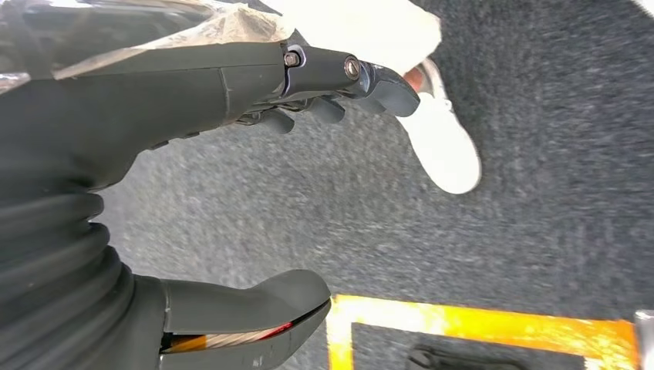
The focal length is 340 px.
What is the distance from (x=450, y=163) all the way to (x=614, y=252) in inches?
11.17

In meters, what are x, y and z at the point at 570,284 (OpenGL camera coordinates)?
(0.402, -0.160, -0.548)

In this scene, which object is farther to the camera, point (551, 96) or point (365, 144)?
point (365, 144)

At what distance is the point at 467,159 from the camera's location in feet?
1.945

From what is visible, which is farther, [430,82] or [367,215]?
[367,215]

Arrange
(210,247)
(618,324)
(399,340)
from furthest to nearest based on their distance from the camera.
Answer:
(210,247) > (399,340) > (618,324)

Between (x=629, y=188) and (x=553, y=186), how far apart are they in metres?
0.098

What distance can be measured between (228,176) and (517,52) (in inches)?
28.55

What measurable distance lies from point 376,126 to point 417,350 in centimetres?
46.6

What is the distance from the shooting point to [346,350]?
75.5cm

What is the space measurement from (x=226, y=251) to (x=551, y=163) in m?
0.787

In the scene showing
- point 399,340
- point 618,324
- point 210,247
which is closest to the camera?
point 618,324

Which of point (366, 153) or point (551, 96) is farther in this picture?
point (366, 153)

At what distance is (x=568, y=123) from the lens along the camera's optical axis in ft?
1.783

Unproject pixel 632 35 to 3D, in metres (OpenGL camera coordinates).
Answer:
(0.464, 0.231, -0.503)

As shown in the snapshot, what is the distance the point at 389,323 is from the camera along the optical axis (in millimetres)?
704

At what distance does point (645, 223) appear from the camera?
1.640 feet

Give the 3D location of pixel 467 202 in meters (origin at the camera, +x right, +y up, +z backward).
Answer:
(0.262, -0.027, -0.622)

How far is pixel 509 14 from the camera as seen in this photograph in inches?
22.82

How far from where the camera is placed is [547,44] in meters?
0.555

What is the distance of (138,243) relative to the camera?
112.9 cm

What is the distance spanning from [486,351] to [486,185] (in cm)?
30.8

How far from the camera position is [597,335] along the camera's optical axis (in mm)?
532
